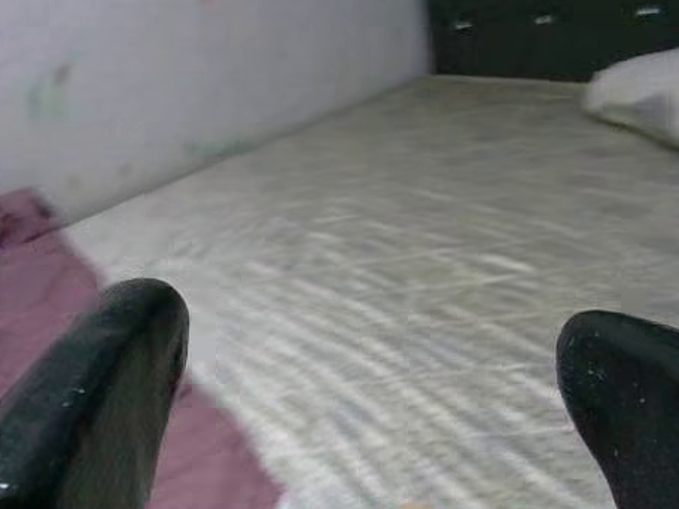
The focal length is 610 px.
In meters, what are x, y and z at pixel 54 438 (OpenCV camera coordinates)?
(-0.028, 0.018, 0.059)

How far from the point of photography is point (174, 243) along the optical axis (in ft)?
3.685

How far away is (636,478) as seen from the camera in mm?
79

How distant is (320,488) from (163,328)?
20.27 inches

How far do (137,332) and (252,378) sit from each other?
0.665m

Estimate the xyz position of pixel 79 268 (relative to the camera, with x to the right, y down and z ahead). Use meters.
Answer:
(-0.446, 0.025, 1.033)

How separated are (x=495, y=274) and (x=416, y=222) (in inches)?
8.62

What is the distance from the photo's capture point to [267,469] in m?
0.581

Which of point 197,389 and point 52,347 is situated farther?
point 197,389

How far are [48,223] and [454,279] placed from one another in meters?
0.815

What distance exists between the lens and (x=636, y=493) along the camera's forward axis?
80 millimetres

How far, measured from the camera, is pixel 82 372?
6.8 centimetres

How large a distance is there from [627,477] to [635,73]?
1.293 metres

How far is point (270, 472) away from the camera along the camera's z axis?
0.579 meters

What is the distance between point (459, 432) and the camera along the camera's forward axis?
588 mm

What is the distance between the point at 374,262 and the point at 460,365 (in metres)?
0.277

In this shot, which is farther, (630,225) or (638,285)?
(630,225)

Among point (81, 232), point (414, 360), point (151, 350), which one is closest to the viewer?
point (151, 350)

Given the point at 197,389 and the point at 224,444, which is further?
the point at 197,389

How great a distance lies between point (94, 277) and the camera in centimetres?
100.7

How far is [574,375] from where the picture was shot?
0.314 ft

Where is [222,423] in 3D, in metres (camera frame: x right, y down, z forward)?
(-0.127, 0.183, 0.644)

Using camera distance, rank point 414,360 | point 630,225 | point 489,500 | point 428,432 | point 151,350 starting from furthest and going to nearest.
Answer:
point 630,225 → point 414,360 → point 428,432 → point 489,500 → point 151,350
